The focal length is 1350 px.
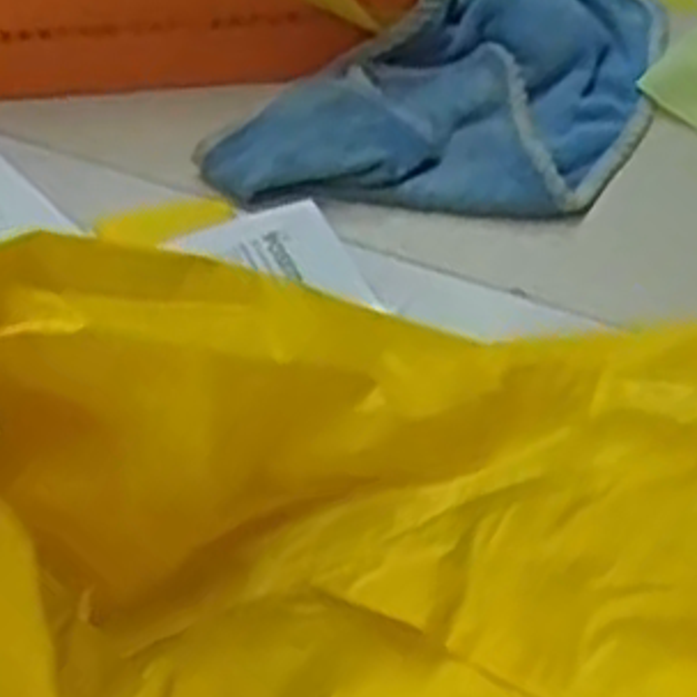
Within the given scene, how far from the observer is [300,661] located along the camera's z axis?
1.718 feet

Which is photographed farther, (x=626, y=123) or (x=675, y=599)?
(x=626, y=123)

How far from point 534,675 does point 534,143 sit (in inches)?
13.35

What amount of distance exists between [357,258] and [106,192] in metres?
0.145

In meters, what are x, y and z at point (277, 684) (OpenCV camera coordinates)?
(-0.028, 0.131, 0.518)

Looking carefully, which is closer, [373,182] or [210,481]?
[210,481]

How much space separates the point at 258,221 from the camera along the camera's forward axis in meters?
0.720

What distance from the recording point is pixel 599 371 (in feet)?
1.945

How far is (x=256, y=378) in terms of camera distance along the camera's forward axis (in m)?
0.504

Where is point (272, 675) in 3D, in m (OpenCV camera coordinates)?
(-0.030, 0.128, 0.519)

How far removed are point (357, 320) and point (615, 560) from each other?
0.478ft

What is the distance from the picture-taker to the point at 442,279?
70.5cm

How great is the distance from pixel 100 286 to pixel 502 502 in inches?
7.48

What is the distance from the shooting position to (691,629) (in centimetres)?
54.7

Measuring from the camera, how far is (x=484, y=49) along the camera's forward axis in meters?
0.804

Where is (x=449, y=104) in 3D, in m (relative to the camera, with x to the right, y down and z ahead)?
(0.058, -0.139, 0.787)

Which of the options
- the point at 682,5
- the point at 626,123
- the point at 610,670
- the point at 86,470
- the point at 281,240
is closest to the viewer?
the point at 86,470

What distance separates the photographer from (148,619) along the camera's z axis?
514mm

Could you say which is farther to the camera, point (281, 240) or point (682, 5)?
point (682, 5)

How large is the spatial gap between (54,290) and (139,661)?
0.145m

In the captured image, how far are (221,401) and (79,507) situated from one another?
65mm

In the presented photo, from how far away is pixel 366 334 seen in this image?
557mm

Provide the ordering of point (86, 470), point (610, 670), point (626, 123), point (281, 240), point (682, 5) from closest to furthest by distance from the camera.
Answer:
point (86, 470) → point (610, 670) → point (281, 240) → point (626, 123) → point (682, 5)
